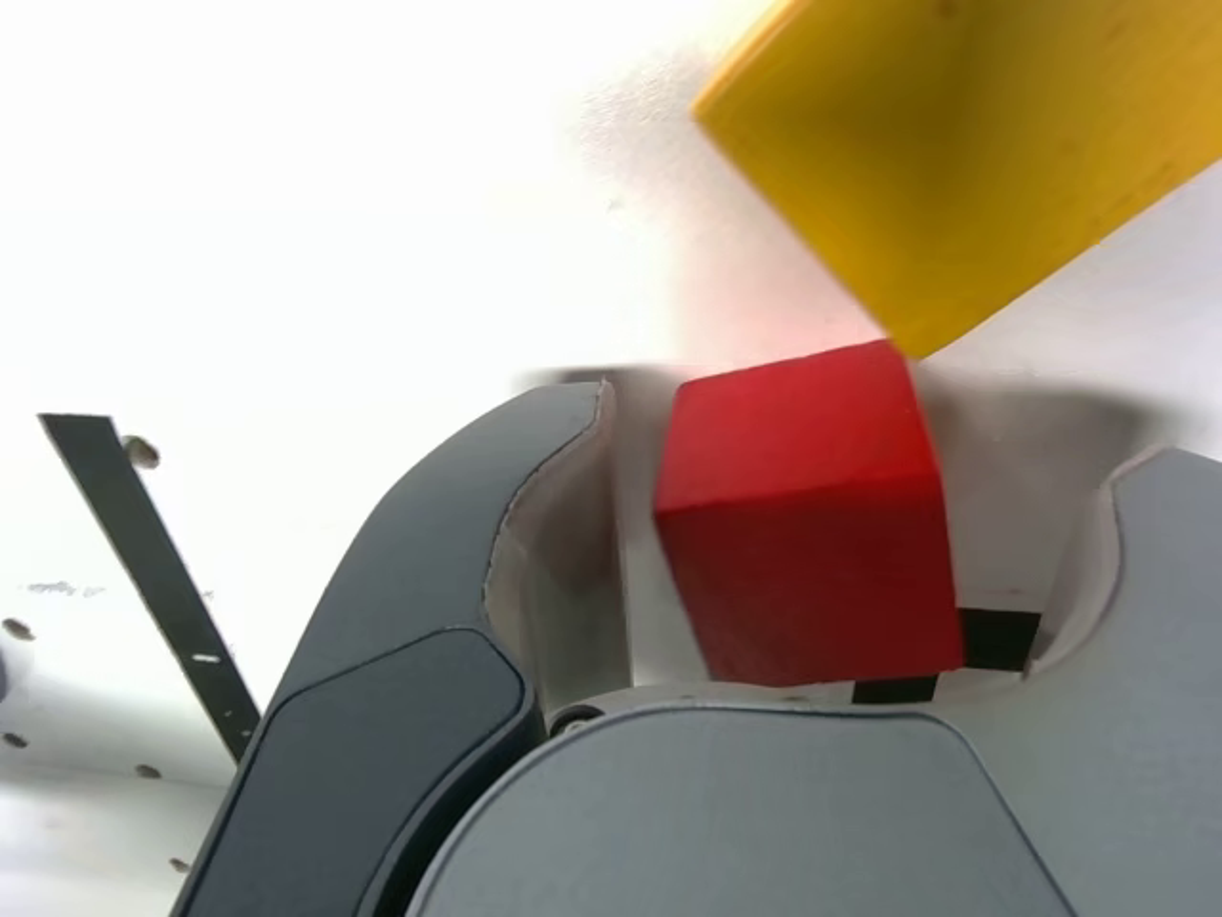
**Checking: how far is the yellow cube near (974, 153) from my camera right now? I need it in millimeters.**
Around 77 mm.

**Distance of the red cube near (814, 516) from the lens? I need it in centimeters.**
About 10.3 cm.

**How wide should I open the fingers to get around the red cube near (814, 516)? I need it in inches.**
roughly 1.5 in

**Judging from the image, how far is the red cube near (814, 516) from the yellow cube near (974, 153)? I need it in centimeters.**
About 4.8 cm, straight-line.

